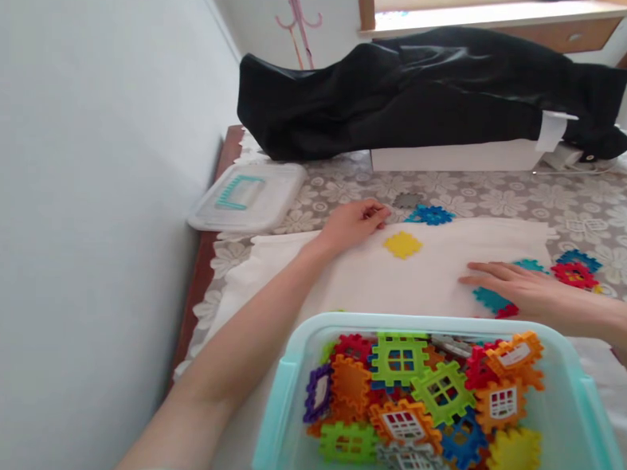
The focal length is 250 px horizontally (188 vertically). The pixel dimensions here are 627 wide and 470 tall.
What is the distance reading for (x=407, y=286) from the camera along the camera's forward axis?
13.76 inches

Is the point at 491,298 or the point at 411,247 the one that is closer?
the point at 491,298

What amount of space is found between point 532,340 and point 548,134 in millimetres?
432

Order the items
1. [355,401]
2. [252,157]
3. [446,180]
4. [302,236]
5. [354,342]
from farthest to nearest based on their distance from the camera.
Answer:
1. [252,157]
2. [446,180]
3. [302,236]
4. [354,342]
5. [355,401]

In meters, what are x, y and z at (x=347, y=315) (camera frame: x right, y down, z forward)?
(0.030, 0.094, 0.218)

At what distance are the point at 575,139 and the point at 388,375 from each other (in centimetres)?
61.0

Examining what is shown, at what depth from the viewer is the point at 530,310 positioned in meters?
0.217

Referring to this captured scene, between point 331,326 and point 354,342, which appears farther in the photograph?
point 354,342

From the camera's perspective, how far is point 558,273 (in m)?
0.295

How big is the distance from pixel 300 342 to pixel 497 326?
0.551 feet

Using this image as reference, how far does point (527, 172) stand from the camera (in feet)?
1.478

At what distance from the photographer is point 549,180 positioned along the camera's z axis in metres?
0.423

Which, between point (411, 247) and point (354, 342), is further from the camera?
point (411, 247)

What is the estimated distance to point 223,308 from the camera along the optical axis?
395 mm

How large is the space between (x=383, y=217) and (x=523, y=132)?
0.291 meters

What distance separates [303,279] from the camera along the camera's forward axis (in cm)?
33.7

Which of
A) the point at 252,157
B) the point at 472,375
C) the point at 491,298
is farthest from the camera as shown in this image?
the point at 252,157

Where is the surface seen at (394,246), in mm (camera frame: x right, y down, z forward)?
(132, 24, 394)

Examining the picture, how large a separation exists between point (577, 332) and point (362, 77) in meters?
0.561

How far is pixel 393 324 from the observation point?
20.3cm

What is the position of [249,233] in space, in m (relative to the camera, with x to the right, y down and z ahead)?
(-0.109, -0.002, 0.502)

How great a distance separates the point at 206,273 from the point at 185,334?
120 millimetres

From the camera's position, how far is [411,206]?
447 millimetres
